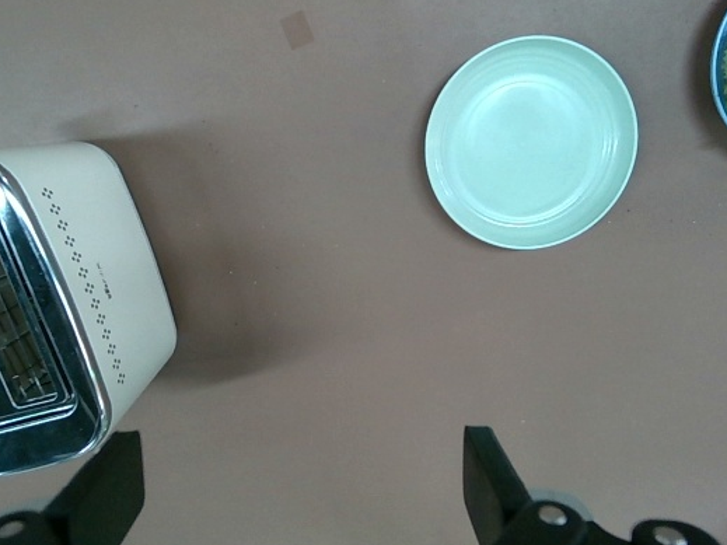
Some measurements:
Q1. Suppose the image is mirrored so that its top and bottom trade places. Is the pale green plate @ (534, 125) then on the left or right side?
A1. Right

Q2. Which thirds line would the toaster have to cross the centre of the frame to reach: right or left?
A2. Right

